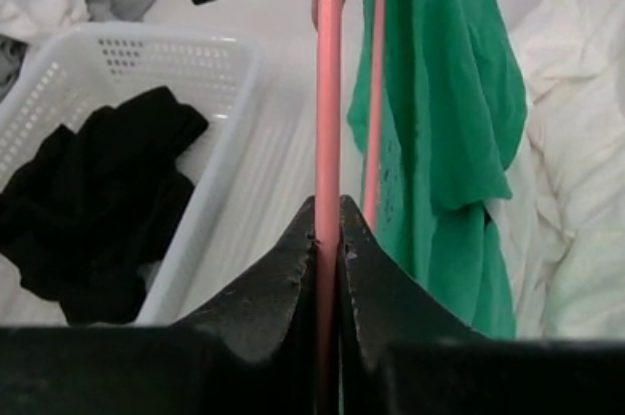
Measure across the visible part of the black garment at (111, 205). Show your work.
Physical size ≈ 23.8 cm
Endpoints: (25, 287), (204, 119)
Size in pixels = √((204 - 25)² + (287 - 119)²) = 245 px
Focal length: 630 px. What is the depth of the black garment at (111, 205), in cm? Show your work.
Distance = focal length × physical size / size in pixels = 630 × 23.8 / 245 = 61.2 cm
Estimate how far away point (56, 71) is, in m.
0.691
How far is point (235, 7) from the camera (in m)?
0.833
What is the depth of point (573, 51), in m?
0.638
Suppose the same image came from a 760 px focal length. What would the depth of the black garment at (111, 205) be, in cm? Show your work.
Distance = focal length × physical size / size in pixels = 760 × 23.8 / 245 = 73.8 cm
